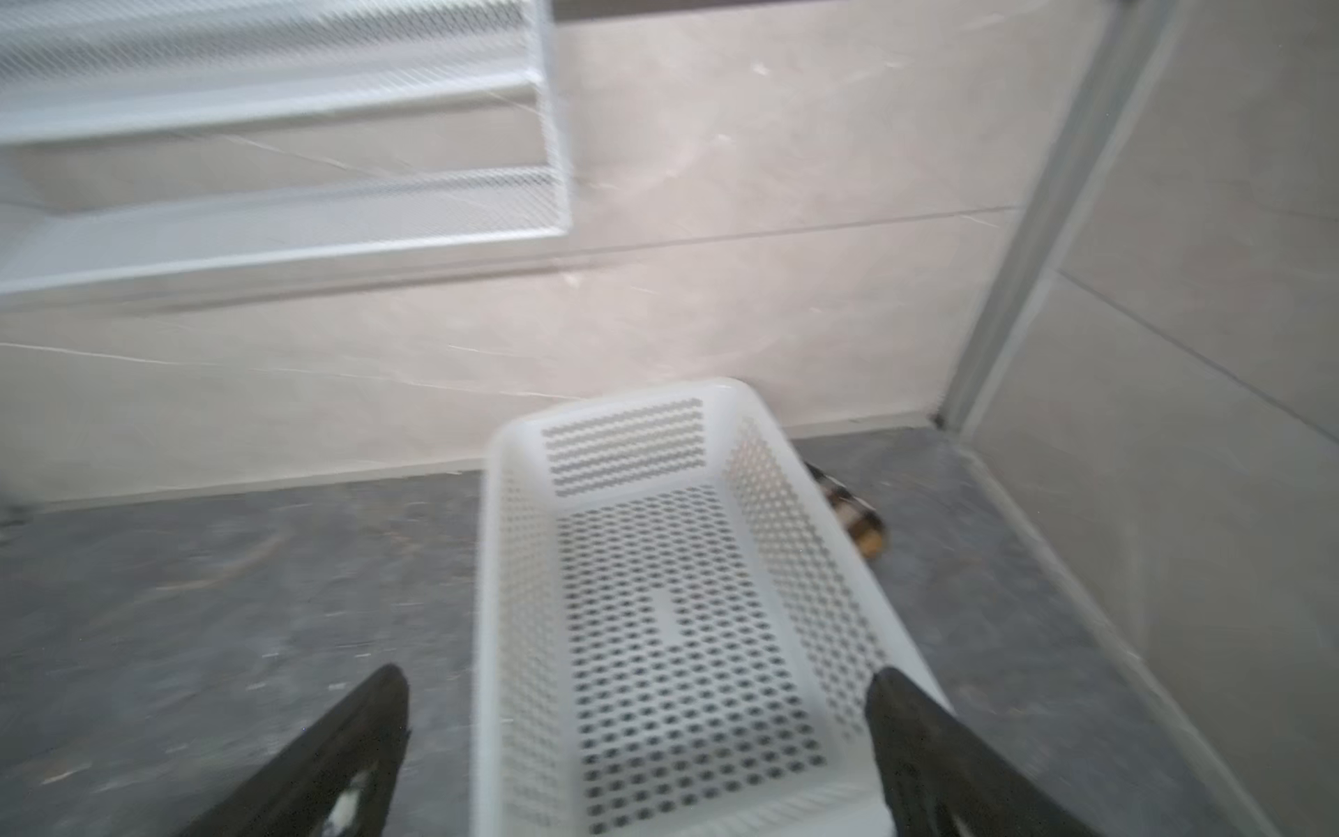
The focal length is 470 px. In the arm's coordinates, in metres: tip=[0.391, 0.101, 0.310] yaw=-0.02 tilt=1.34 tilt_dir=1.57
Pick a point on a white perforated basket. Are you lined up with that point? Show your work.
White perforated basket: pixel (501, 581)
Going straight down, the gripper lands: below the picture
Offset right in the picture ≈ -0.118 m
Offset up in the picture ≈ 0.151 m
Picture right, in the arm's axes = (cos(yaw), sin(yaw)) = (cos(-0.02), sin(-0.02)) = (1.000, -0.020)
Picture up, in the arm's axes = (-sin(yaw), cos(yaw)) = (0.020, 1.000)
Move = offset right × picture right + offset up × picture up = -0.118 × (1.000, -0.020) + 0.151 × (0.020, 1.000) = (-0.115, 0.153) m
New position = tip + move = (0.391, 0.101) + (-0.115, 0.153) = (0.276, 0.254) m
Length of the move = √((-0.115)² + 0.153²) = 0.191 m
Lined up (within 0.02 m)? 0.191 ≥ 0.02, so no
